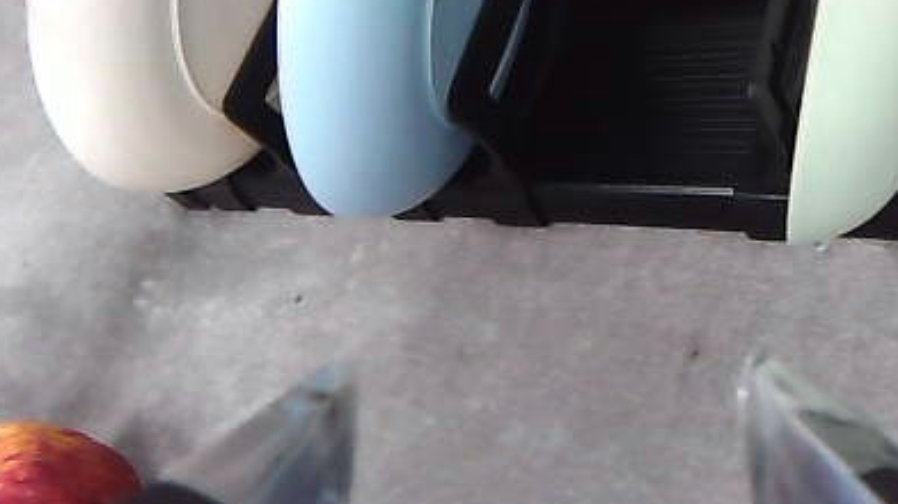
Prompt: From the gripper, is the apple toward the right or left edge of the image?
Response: Left.

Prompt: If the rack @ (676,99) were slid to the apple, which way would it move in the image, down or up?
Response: Down.

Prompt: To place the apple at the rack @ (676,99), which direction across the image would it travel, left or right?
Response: Right.

